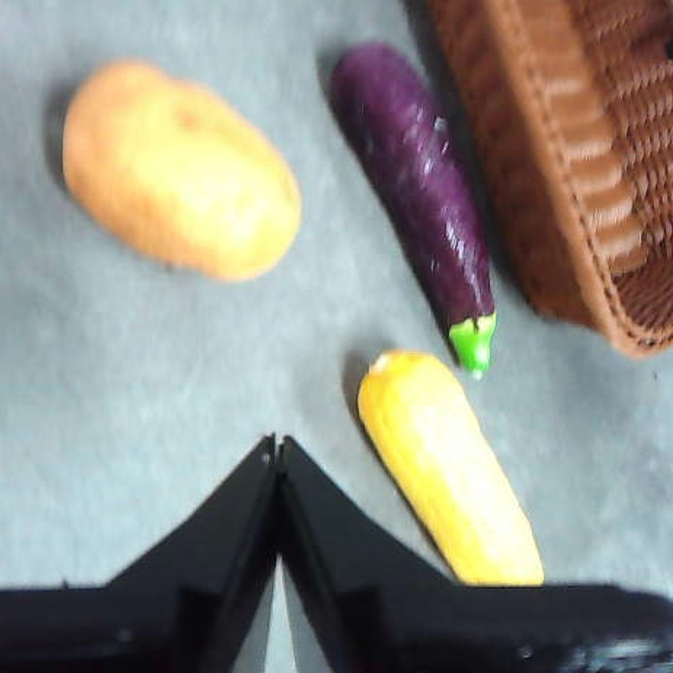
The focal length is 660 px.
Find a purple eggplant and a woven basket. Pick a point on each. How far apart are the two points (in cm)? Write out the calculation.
Purple eggplant: pixel (393, 124), depth ~ 30.6 cm
Woven basket: pixel (603, 156), depth ~ 44.7 cm
Offset in the image plane ~ 16.8 cm
Depth offset = 44.7 - 30.6 = 14.1 cm
Distance = sqrt(offset in the image plane**2 + depth offset**2) = sqrt(16.8**2 + 14.1**2) = 21.9 cm
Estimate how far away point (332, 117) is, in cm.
33.1
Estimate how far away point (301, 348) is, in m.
0.292
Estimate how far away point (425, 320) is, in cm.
33.7
